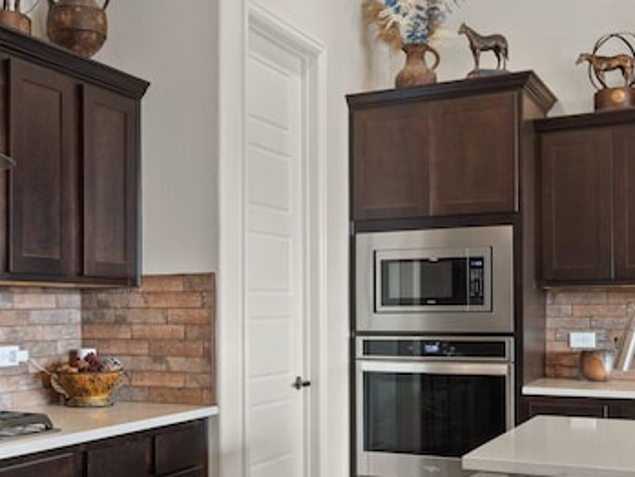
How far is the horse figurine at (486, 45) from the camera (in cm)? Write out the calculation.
Edge pixels: (461, 24), (506, 68)
Physical size ≈ 33.7 cm
Apparent size = √((506 - 461)² + (68 - 24)²) = 63 px
Focal length ≈ 910 px
Depth = focal length · physical size / apparent size = 910 · 33.7 / 63 = 486.8 cm
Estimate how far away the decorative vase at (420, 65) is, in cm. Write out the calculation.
Edge pixels: (395, 78), (437, 78)
Physical size ≈ 22.8 cm
Apparent size = 437 - 395 = 42 px
Depth = focal length · physical size / apparent size = 910 · 22.8 / 42 = 494.0 cm
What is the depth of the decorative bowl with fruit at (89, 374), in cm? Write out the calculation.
Edge pixels: (45, 376), (124, 376)
Physical size ≈ 31.3 cm
Apparent size = 124 - 45 = 79 px
Depth = focal length · physical size / apparent size = 910 · 31.3 / 79 = 360.5 cm
